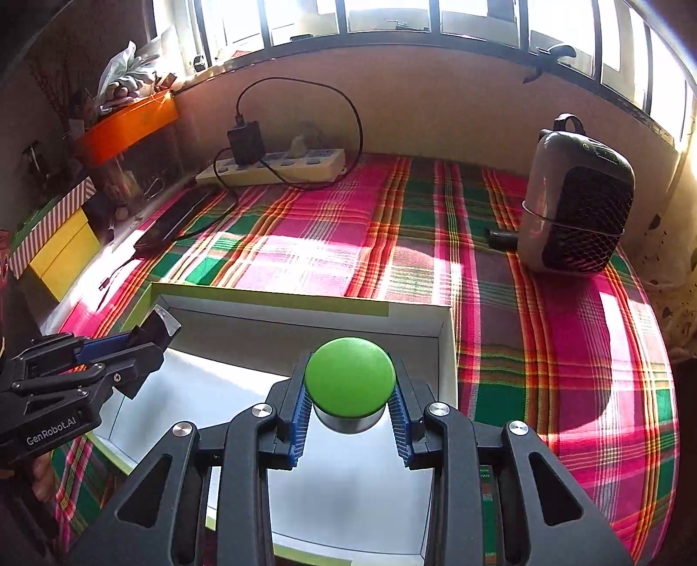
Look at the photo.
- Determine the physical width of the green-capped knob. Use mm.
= 34
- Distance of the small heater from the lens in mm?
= 158
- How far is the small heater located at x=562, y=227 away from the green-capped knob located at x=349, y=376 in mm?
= 201
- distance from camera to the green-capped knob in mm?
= 97
